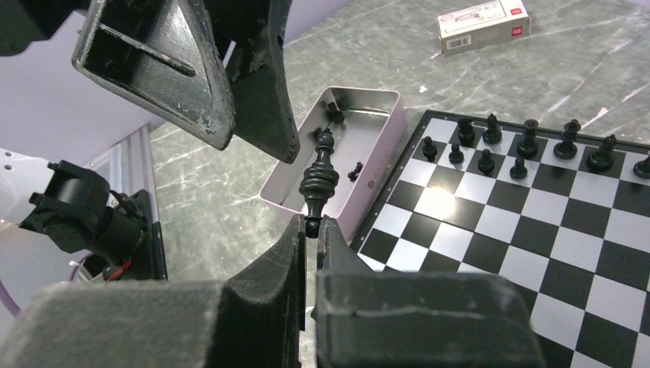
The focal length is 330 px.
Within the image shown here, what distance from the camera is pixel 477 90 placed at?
43.3cm

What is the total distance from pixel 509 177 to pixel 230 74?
0.282 m

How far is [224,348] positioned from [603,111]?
45.2cm

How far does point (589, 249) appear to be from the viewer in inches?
10.78

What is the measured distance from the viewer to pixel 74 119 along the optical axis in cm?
62.4

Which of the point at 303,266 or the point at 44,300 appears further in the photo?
the point at 303,266

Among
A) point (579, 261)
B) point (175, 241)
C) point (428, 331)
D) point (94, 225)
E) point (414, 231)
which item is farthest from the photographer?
point (175, 241)

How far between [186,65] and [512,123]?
0.348m

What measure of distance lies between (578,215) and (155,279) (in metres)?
0.482

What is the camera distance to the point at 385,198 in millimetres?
371

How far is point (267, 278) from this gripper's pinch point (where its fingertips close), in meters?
0.072

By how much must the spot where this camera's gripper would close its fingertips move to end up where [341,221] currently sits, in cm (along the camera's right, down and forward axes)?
(1.6, 2.1, 19.2)

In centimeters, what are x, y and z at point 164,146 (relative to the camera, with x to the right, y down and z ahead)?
(-31.3, -6.7, 62.2)

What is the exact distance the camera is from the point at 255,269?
86 millimetres

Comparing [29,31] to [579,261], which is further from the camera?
[579,261]

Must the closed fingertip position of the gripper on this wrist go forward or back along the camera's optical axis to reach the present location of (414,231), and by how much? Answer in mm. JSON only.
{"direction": "forward", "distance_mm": 188}

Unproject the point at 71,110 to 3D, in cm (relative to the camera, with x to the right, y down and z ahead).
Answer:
(-48.1, -13.4, 61.0)

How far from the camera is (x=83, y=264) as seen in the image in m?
0.502

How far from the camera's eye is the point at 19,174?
351mm

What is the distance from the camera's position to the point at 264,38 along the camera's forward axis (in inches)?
7.69

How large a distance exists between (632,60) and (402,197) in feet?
1.020

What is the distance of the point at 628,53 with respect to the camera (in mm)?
385

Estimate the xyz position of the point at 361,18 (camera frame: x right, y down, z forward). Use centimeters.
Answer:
(5.8, -31.4, 63.2)

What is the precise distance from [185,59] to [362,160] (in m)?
0.305

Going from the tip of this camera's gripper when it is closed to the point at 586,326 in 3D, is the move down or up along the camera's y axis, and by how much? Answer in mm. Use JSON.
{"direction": "down", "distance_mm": 89}

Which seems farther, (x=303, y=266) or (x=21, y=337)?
(x=303, y=266)

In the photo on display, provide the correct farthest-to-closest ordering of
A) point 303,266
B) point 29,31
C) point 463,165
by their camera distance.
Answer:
point 463,165
point 29,31
point 303,266
